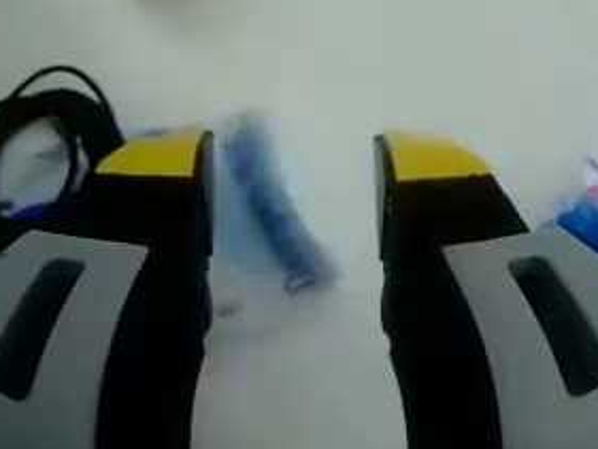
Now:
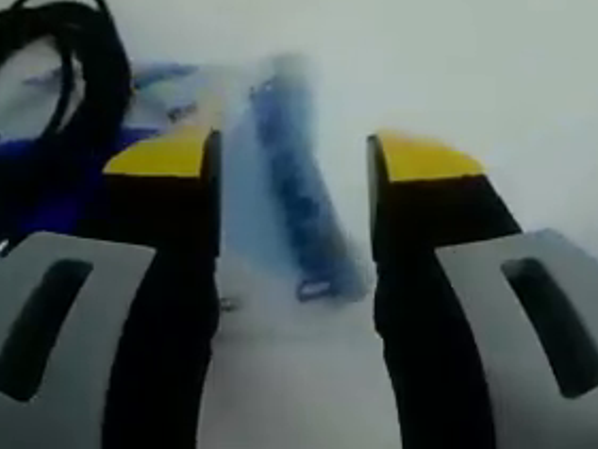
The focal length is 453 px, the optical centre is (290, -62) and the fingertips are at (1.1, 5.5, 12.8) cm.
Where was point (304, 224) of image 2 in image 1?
[282, 238]
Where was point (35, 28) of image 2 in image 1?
[34, 112]
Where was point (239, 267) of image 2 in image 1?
[227, 270]
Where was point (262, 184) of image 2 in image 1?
[242, 209]
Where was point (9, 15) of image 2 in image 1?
[9, 103]
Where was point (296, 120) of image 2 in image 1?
[264, 162]
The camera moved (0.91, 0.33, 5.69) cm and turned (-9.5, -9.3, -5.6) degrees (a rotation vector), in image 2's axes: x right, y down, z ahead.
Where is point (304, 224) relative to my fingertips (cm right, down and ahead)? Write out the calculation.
Match in image 1: (282, 238)
Lens distortion: too large to triangulate
Depth ≈ 14.5 cm
Right of the camera ≈ 0.5 cm
Down from the camera ≈ 10.7 cm
From the fingertips = (right, down, depth) − fingertips = (0.5, 10.7, 14.5) − (1.1, 5.5, 12.8) = (-0.6, 5.2, 1.7) cm
Is that point where the fingertips would close? no
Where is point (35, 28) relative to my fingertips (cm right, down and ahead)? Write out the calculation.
Match in image 1: (34, 112)
Lens distortion: too large to triangulate
Depth ≈ 19.9 cm
Right of the camera ≈ -12.8 cm
Down from the camera ≈ 4.6 cm
From the fingertips = (right, down, depth) − fingertips = (-12.8, 4.6, 19.9) − (1.1, 5.5, 12.8) = (-13.9, -0.9, 7.1) cm
Is that point where the fingertips would close? no
